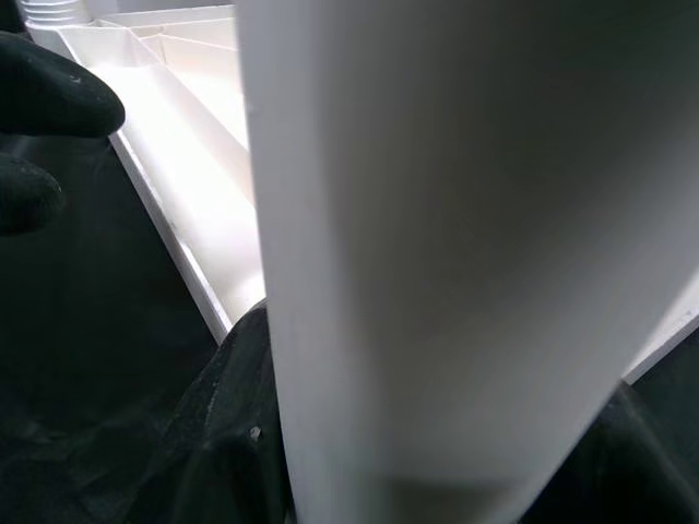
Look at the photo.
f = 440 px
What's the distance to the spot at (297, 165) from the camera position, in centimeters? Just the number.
6.2
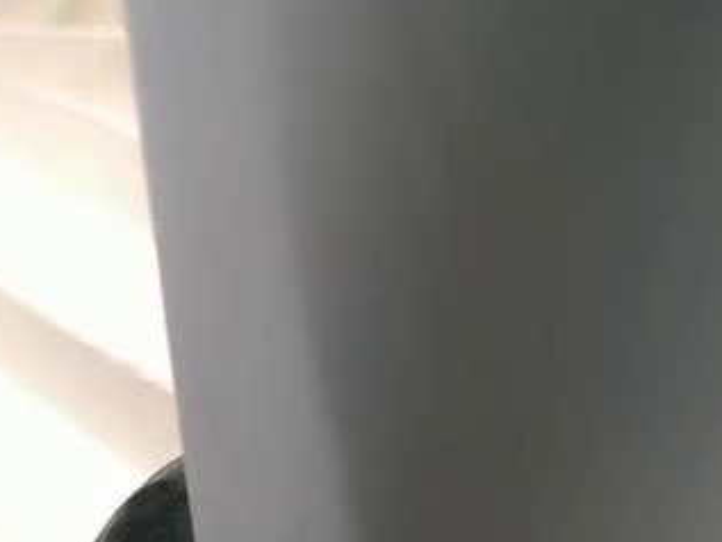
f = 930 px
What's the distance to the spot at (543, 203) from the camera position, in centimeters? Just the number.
5.1
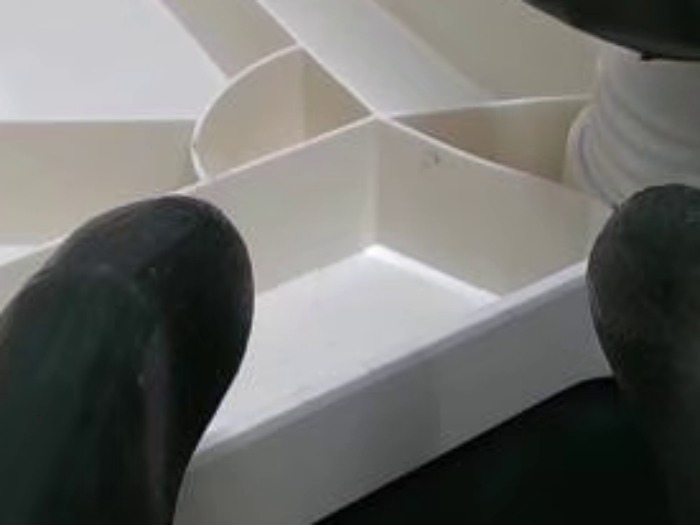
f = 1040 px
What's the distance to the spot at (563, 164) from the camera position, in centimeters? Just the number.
18.6
